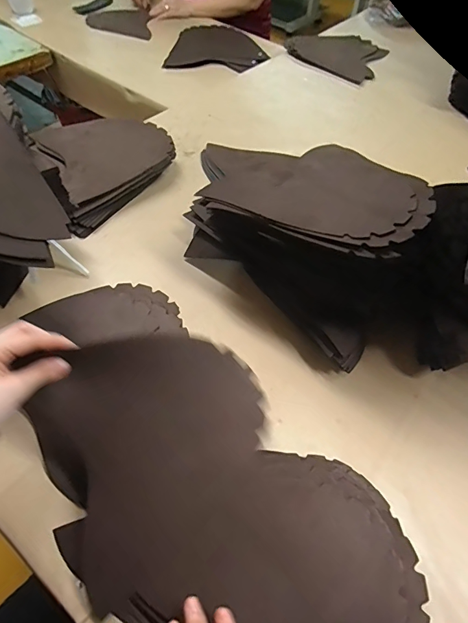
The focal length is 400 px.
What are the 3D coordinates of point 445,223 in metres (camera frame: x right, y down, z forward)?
(0.242, -0.101, 0.452)

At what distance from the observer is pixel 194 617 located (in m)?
0.319

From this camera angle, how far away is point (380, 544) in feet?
1.220

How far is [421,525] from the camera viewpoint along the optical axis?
1.357 ft

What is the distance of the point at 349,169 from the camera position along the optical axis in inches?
21.40

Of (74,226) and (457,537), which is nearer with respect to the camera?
(457,537)

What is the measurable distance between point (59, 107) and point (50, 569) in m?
1.574

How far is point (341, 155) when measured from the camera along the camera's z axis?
0.579m

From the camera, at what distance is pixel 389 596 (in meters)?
0.347

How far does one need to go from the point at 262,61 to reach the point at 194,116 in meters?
0.323

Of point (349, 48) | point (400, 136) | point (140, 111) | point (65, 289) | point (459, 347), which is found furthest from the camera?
point (349, 48)

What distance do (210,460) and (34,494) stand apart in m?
0.187

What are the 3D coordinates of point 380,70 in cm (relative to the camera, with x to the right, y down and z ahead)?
(38.2, -62.8, 102.8)

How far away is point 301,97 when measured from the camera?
2.999ft

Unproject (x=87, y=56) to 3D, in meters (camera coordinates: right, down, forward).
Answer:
(-0.390, -0.680, 1.054)

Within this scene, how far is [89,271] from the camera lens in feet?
1.934

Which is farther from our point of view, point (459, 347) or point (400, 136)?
point (400, 136)

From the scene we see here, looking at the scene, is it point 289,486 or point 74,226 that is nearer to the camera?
point 289,486

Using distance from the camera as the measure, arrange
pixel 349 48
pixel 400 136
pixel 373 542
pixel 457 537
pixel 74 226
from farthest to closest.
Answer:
pixel 349 48, pixel 400 136, pixel 74 226, pixel 457 537, pixel 373 542

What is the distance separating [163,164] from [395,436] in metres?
0.568

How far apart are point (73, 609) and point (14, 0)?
1454 millimetres

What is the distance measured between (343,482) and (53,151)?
0.681 m

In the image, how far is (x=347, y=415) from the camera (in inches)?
19.25
